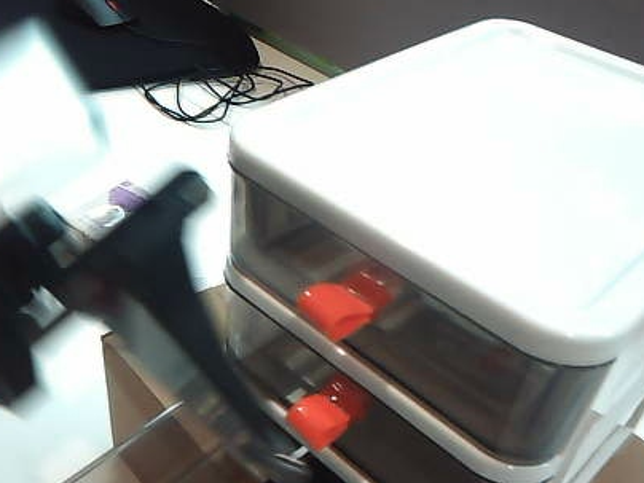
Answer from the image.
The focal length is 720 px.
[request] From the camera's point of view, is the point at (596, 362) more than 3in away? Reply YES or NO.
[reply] YES
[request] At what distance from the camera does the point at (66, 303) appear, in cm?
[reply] Depth: 19.4cm.
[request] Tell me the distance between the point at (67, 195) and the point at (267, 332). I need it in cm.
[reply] That's roughly 41.1cm.
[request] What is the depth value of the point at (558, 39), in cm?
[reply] Estimated at 32.1cm.
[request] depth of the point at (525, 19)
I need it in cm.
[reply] The depth is 63.1cm.
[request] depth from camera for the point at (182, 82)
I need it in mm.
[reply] Maybe 799mm.
